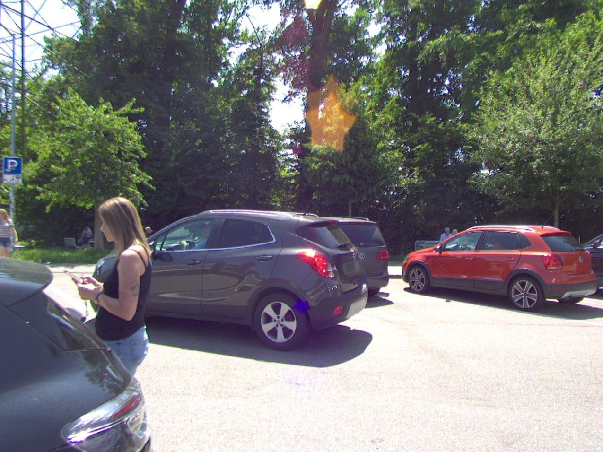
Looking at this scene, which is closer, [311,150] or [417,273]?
[417,273]

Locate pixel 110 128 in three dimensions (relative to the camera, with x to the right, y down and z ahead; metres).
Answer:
(-7.28, -3.59, 17.82)

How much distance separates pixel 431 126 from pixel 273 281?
2179 centimetres

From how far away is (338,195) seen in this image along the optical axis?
1882cm

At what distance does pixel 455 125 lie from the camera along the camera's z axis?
1047 inches

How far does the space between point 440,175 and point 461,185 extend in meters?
1.20

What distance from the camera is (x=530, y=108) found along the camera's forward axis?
17.7 metres

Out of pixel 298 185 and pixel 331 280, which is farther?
pixel 298 185

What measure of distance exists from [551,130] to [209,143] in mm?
18848

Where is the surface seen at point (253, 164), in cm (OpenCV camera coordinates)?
(-291, -357, 2816)

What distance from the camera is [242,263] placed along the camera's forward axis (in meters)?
5.78

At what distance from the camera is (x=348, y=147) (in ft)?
59.3

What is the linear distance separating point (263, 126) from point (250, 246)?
2167 cm

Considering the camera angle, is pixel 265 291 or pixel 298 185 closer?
pixel 265 291

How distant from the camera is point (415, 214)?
2569cm

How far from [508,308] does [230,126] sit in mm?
21872

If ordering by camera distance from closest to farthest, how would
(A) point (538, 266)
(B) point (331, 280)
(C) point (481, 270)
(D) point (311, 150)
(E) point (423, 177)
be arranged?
(B) point (331, 280), (A) point (538, 266), (C) point (481, 270), (D) point (311, 150), (E) point (423, 177)

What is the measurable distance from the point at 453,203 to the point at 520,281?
19806 millimetres

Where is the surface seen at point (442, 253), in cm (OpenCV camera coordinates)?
(295, 56, 984)

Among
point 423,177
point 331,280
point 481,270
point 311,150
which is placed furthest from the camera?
point 423,177

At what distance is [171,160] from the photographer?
25.4 meters

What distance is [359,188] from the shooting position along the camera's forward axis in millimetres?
18397

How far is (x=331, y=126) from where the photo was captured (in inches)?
734
